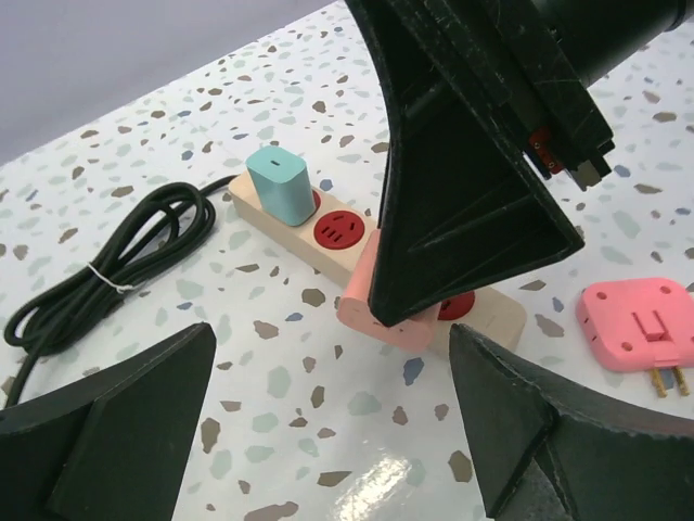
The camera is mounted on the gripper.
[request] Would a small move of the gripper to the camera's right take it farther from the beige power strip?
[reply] No
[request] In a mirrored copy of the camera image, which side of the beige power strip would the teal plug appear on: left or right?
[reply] Right
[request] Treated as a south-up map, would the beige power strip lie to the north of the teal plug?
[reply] Yes
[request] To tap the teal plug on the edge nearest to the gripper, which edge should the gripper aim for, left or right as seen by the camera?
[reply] Right
